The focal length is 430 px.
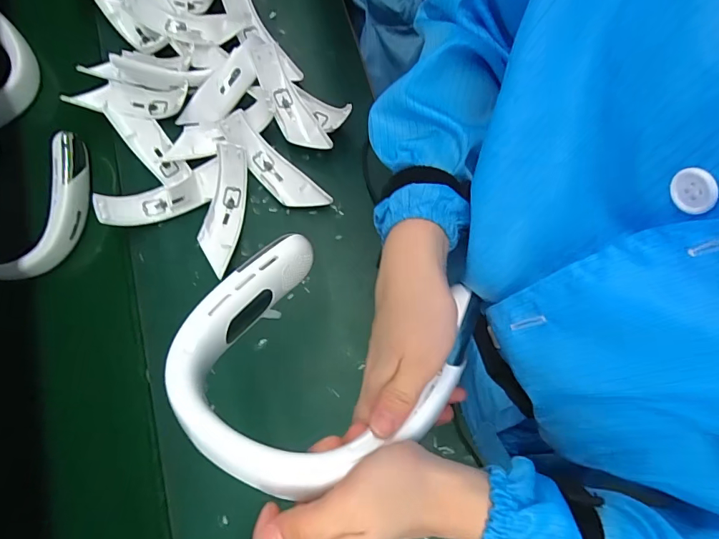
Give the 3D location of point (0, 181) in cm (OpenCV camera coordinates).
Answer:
(-55.0, -13.4, 66.5)

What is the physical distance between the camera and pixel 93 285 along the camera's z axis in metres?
0.60

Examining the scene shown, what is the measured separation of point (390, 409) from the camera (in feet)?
0.84

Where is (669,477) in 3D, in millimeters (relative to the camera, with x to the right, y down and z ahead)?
(169, 113, 237)

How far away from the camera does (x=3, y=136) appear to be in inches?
26.05

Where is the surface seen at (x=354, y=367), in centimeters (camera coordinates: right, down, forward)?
(-0.6, 12.6, 56.0)

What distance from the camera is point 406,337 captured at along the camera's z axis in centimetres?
25.8

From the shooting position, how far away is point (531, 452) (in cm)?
40.5

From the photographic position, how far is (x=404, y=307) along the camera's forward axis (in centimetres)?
26.1

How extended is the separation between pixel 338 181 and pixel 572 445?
1.416 feet

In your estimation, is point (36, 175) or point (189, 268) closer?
point (189, 268)

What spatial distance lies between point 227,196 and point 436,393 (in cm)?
44.6

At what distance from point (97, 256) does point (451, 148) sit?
53.8cm

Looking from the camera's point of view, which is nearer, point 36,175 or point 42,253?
point 42,253

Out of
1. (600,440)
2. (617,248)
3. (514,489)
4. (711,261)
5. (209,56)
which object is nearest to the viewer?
(711,261)

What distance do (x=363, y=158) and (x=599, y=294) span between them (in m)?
0.46

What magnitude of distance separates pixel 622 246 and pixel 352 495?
0.18m

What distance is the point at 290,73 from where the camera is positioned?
641mm

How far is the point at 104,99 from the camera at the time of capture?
2.073ft

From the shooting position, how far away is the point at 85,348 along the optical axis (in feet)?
1.93

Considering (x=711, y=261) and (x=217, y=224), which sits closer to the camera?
(x=711, y=261)

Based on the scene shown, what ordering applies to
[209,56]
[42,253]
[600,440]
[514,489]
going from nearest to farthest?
[514,489]
[600,440]
[42,253]
[209,56]

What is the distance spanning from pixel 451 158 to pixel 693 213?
148 mm
